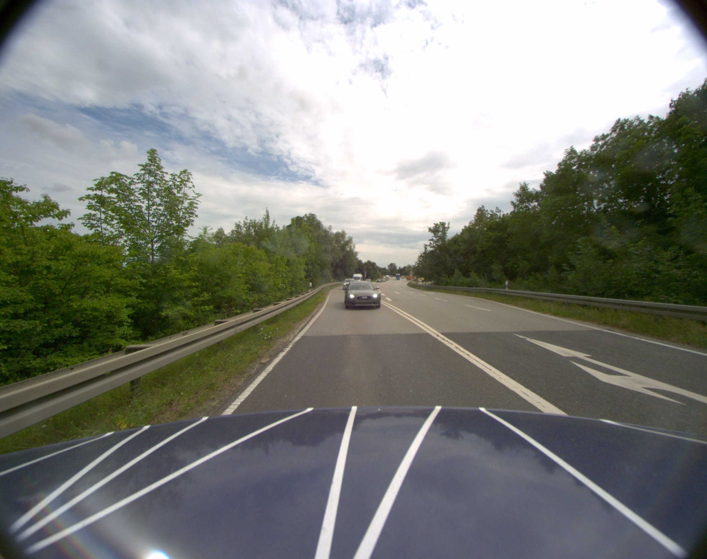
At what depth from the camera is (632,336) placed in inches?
256

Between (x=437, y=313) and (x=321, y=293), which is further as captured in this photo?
(x=321, y=293)

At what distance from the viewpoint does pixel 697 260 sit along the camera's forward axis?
25.2 ft

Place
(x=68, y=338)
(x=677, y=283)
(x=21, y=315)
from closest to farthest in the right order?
(x=21, y=315)
(x=68, y=338)
(x=677, y=283)

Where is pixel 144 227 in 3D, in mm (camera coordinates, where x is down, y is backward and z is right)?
(-1367, -6245, -5293)

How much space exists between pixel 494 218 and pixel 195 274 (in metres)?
35.5

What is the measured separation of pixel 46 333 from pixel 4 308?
2.46 feet

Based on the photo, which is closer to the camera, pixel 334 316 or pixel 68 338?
pixel 68 338

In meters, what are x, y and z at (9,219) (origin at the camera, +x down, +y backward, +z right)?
(-0.96, -3.80, -5.28)

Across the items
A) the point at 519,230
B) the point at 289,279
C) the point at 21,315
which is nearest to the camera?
the point at 21,315

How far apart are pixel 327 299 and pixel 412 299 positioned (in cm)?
678

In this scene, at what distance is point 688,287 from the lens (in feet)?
26.0

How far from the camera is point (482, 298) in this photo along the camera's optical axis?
19627mm

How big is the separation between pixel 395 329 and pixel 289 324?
374cm

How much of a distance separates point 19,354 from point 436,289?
1361 inches

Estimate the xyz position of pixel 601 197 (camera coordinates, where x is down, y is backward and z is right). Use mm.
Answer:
(-5187, -15201, 15110)

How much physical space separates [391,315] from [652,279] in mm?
8878

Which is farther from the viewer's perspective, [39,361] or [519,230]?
[519,230]

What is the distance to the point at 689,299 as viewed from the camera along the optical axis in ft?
24.3

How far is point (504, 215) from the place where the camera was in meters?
31.5

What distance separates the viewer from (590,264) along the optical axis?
423 inches

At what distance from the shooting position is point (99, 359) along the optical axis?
184 inches

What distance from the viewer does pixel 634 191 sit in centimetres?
1388
